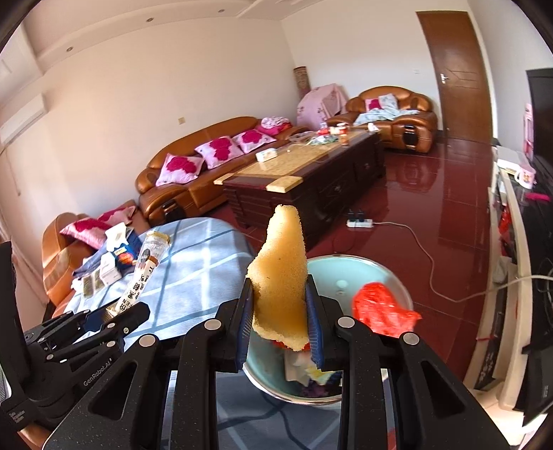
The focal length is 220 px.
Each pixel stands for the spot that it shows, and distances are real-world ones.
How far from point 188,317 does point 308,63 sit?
4621mm

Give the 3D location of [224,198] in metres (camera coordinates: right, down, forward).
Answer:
(-0.543, -0.275, 2.238)

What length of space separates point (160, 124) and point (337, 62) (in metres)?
3.114

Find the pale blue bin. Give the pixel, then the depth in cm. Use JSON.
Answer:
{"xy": [328, 272], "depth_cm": 33.9}

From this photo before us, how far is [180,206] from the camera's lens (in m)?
1.953

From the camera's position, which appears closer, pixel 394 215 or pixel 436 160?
pixel 394 215

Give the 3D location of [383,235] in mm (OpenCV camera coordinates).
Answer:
(644, 60, 1205)

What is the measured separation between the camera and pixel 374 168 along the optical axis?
1.706m

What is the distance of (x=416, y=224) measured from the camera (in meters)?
1.188

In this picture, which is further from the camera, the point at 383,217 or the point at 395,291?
the point at 383,217

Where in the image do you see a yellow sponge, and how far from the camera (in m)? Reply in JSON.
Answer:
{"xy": [282, 279], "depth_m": 0.114}

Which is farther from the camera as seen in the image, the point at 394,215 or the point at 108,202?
the point at 108,202

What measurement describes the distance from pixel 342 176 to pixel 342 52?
3140 millimetres

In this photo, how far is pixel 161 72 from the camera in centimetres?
220.5

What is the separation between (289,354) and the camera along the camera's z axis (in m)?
0.323

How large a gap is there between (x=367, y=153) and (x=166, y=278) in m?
1.668

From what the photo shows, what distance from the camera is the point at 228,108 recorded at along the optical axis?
300.6 centimetres

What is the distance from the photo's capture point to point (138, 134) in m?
2.266

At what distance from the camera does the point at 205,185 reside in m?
2.060

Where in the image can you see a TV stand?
(520, 244)
